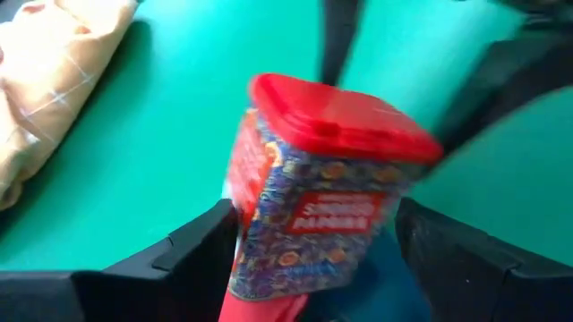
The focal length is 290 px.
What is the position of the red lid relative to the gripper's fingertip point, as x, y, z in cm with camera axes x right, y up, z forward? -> [0.3, 3.1, -2.6]
